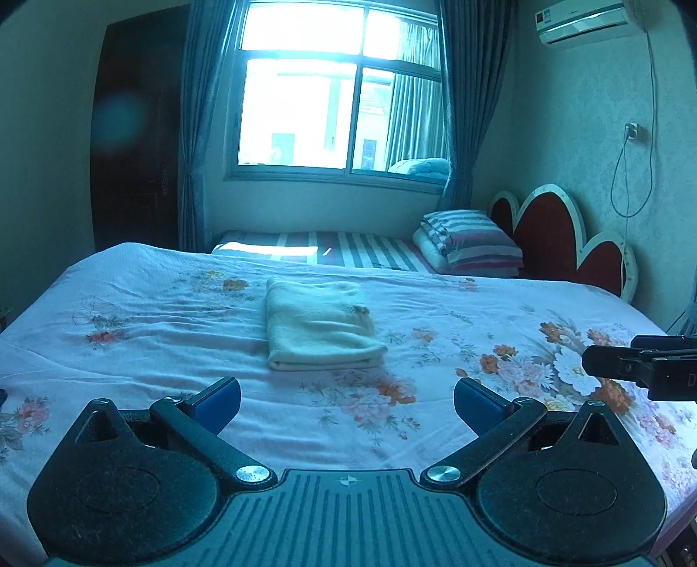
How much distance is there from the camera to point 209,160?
78.98 inches

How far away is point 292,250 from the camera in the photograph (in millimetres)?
1953

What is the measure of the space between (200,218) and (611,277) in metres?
2.475

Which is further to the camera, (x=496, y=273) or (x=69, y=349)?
(x=496, y=273)

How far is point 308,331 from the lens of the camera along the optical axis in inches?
22.68

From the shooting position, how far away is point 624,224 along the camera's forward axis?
3.792 ft

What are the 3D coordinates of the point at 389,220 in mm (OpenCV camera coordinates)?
(303, -606, 2372)

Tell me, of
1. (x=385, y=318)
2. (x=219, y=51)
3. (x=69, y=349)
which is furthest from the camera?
(x=219, y=51)

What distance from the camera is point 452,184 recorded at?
2220mm

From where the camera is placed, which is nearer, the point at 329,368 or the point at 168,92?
the point at 329,368

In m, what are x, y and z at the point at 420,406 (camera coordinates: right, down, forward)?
(0.102, 0.146, 0.442)

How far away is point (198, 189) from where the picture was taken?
1.969 meters

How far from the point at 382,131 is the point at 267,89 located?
2.962 ft

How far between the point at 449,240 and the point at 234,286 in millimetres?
1378

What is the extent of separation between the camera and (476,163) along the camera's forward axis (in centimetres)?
216.9

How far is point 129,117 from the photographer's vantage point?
5.616ft

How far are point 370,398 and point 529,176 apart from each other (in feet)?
7.121
